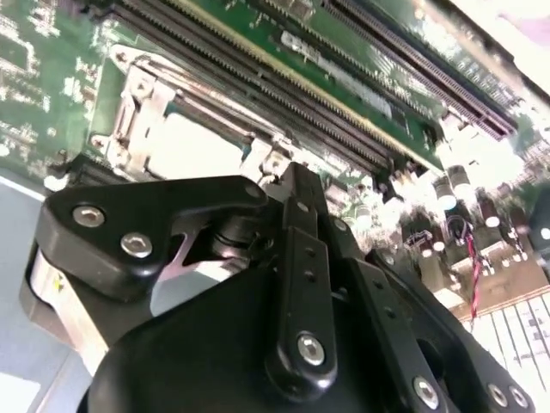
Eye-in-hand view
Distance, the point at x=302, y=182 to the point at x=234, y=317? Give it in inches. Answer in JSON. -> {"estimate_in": 3.0}
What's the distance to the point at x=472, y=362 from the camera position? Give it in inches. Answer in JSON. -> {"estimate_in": 3.2}
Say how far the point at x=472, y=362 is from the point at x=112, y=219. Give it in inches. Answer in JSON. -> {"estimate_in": 3.6}
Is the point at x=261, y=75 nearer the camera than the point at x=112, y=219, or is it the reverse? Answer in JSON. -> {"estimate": "point at x=112, y=219"}
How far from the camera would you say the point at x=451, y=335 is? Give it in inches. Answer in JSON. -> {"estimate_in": 3.6}
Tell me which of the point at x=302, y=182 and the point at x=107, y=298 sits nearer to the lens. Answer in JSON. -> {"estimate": "point at x=107, y=298"}
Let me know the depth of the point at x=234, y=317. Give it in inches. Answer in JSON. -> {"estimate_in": 2.7}
